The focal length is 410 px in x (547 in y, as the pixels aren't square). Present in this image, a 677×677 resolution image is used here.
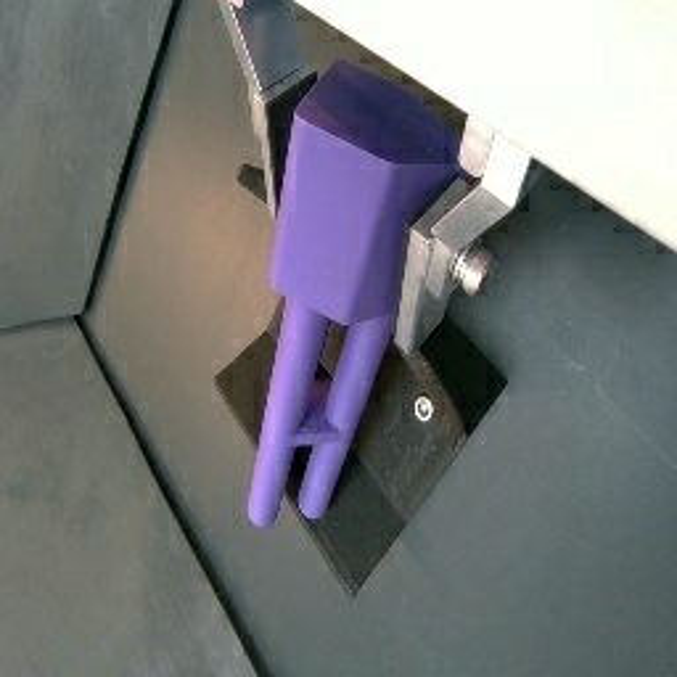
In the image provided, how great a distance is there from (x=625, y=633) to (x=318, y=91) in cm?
20.6

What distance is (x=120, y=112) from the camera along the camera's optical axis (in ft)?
1.014

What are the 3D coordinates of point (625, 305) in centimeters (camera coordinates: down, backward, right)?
(-1.0, -16.7, 12.1)

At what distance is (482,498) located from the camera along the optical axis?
204mm

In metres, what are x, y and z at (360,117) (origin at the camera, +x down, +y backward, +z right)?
(-0.050, -0.124, 0.009)

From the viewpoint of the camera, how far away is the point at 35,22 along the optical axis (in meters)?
0.283

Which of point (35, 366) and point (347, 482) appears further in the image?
point (35, 366)

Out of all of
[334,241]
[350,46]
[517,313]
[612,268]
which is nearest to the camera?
[334,241]

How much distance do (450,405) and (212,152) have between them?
21.9 centimetres

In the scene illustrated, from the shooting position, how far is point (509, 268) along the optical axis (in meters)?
0.189

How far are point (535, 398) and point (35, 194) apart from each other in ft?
1.237

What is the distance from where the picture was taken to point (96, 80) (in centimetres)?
29.9

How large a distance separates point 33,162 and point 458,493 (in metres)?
0.357

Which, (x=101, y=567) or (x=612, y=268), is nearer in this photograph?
(x=612, y=268)

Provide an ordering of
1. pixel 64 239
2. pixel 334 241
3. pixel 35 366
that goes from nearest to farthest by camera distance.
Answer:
pixel 334 241
pixel 64 239
pixel 35 366

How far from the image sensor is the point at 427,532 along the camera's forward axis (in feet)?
0.724

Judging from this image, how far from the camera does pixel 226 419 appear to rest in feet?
0.970

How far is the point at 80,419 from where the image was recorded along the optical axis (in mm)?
350

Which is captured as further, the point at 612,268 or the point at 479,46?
the point at 612,268

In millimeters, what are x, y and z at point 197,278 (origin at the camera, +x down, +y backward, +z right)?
(-33, -300, -97)

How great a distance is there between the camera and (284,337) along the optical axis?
15.8 centimetres

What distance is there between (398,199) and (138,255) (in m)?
0.278

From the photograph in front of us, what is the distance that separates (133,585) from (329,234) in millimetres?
282
